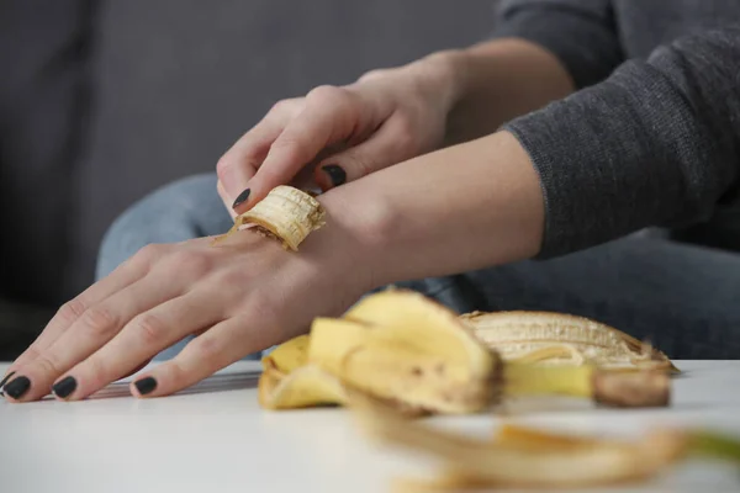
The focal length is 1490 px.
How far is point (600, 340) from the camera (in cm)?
68.5
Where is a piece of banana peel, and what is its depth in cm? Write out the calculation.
Pixel: (440, 364)
Opposite edges: (267, 356), (666, 375)
Size in pixels = sqrt((666 - 267)**2 + (375 - 356)**2) = 399 px
Actual size ~ 15.5 cm
Depth = focal length * actual size / size in pixels = 1490 * 15.5 / 399 = 57.9 cm
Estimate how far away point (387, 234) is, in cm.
80.8
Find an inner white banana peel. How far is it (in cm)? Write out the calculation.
Pixel: (561, 339)
Opposite edges: (463, 322), (670, 361)
Size in pixels = sqrt((670 - 463)**2 + (361 - 322)**2) = 211 px
Actual size ~ 9.6 cm
Depth = focal length * actual size / size in pixels = 1490 * 9.6 / 211 = 67.8 cm
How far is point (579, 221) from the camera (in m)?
0.853
